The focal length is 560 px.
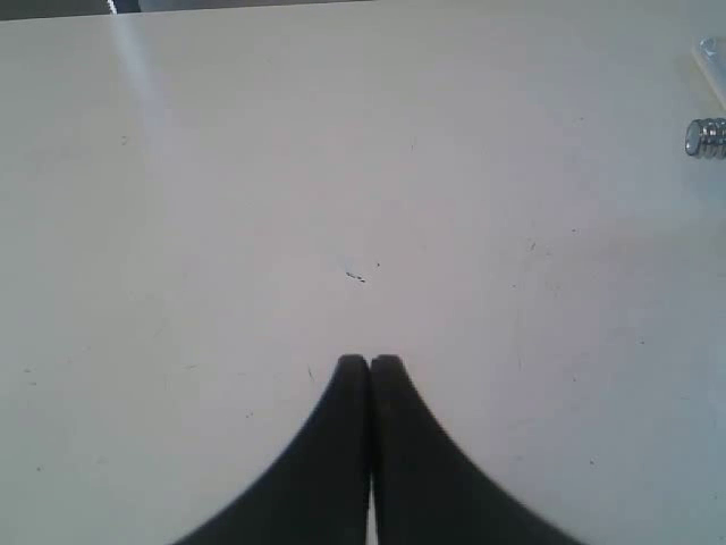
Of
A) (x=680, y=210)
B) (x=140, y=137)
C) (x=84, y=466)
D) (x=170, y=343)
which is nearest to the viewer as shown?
(x=84, y=466)

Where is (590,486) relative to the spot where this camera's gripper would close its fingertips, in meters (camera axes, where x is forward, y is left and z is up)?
(0.101, -0.088, -0.062)

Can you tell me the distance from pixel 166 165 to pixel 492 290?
257 millimetres

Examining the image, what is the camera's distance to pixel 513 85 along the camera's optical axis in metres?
0.474

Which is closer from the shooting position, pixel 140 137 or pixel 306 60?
pixel 140 137

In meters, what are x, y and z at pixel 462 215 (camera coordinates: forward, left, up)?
(0.352, -0.064, 0.020)

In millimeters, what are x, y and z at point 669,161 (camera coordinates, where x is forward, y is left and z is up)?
(382, -209, 58)

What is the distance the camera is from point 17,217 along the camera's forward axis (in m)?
0.375

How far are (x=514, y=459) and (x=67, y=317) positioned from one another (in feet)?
0.779

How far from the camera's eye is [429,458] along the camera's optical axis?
78 mm

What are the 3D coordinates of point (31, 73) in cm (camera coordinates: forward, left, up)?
(55.3, 32.3, 17.1)

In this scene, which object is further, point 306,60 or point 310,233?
point 306,60

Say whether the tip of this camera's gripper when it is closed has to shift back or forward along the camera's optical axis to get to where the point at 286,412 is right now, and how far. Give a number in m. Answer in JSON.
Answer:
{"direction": "forward", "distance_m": 0.133}

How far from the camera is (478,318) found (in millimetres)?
287

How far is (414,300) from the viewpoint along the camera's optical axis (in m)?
0.299

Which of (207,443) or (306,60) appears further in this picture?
(306,60)

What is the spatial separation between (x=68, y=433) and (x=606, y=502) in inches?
8.93

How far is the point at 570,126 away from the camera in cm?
42.3

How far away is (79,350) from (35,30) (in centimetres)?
51.7

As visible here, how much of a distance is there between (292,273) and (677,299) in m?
0.205

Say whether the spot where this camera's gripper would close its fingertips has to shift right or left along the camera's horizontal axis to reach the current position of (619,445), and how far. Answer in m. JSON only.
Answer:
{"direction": "right", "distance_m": 0.105}

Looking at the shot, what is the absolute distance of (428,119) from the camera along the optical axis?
44.1 cm

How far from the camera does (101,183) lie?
40.1 cm

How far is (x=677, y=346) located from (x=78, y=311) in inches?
12.05

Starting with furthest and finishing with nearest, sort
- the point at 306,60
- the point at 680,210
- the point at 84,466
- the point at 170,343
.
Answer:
the point at 306,60 → the point at 680,210 → the point at 170,343 → the point at 84,466

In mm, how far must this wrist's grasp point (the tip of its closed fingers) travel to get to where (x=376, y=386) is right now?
20

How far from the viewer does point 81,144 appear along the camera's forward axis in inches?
17.45
